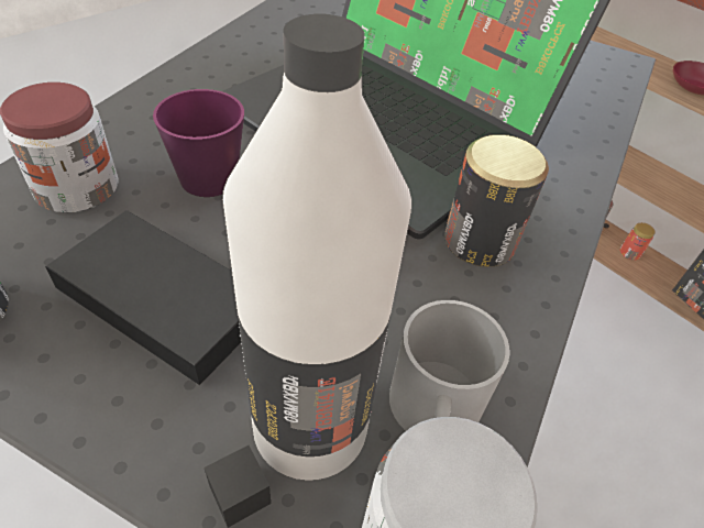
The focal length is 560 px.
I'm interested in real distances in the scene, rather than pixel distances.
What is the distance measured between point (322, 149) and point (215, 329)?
0.889 feet

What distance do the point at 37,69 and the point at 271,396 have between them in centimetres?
246.7

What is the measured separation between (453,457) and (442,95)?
558mm

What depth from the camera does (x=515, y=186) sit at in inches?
18.96

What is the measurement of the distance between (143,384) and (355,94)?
328mm

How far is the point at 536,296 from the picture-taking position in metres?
0.541

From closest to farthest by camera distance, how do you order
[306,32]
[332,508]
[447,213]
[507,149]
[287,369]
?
[306,32], [287,369], [332,508], [507,149], [447,213]

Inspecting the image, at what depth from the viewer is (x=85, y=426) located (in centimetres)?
42.3

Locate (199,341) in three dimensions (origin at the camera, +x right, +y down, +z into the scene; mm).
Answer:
(-120, 61, 444)

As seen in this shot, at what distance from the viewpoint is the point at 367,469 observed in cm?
41.6

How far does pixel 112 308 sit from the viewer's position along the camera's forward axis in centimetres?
46.0

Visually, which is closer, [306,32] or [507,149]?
[306,32]

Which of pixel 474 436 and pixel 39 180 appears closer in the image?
pixel 474 436

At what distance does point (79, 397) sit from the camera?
438mm

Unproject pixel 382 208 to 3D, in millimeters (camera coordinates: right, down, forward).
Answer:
(13, -24, 240)

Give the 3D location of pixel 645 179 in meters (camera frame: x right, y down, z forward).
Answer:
(0.833, -0.239, 1.605)

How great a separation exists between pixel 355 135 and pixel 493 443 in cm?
18.4

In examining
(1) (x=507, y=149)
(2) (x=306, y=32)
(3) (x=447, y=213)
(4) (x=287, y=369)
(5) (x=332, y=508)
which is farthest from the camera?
(3) (x=447, y=213)

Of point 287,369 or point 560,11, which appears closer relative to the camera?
point 287,369

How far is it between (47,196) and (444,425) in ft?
1.474

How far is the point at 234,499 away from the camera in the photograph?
36.3cm

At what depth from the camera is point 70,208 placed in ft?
1.842

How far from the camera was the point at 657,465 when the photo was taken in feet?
4.365
